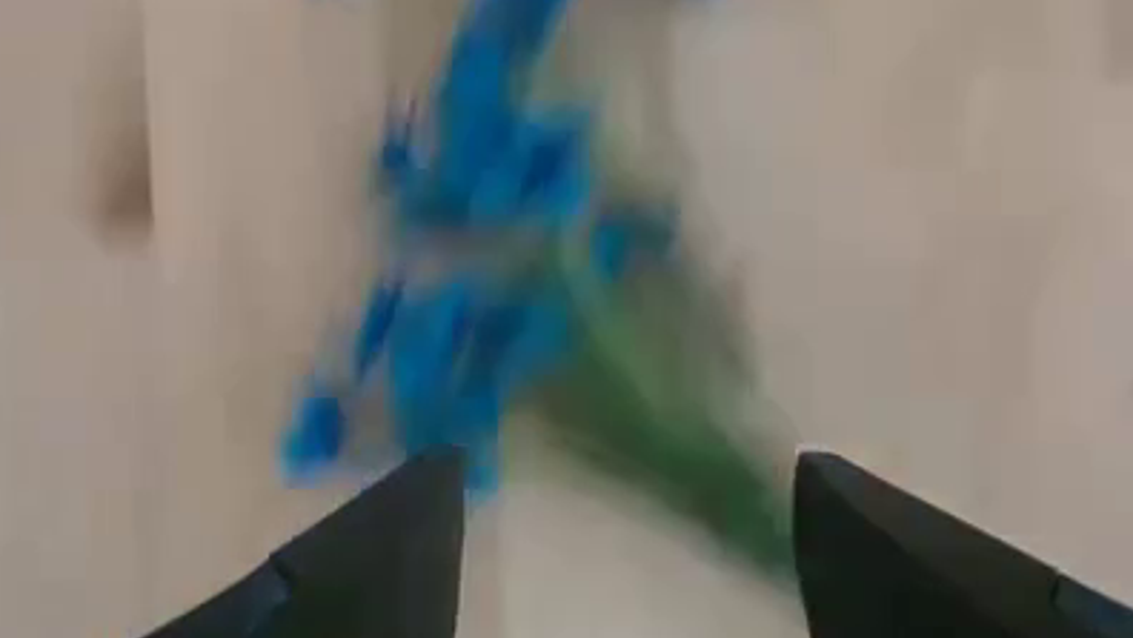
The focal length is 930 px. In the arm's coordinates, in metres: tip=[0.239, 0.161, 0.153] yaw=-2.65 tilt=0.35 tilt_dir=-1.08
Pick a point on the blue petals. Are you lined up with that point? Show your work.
Blue petals: pixel (473, 144)
Where the gripper would land: (586, 378)
Gap right in the image ≈ -0.033 m
Gap up in the image ≈ 0.068 m
Image right, in the arm's axes = (cos(yaw), sin(yaw)) = (cos(-2.65), sin(-2.65)) = (-0.882, -0.472)
Image up, in the arm's axes = (-sin(yaw), cos(yaw)) = (0.472, -0.882)
Move = gap right · image right + gap up · image up = -0.033 · (-0.882, -0.472) + 0.068 · (0.472, -0.882) = (0.061, -0.044) m
Goal = tip + move = (0.239, 0.161) + (0.061, -0.044) = (0.300, 0.117) m
Distance to move = √(0.061² + (-0.044)²) = 0.075 m
Lined up (within 0.02 m)? 0.075 ≥ 0.02, so no
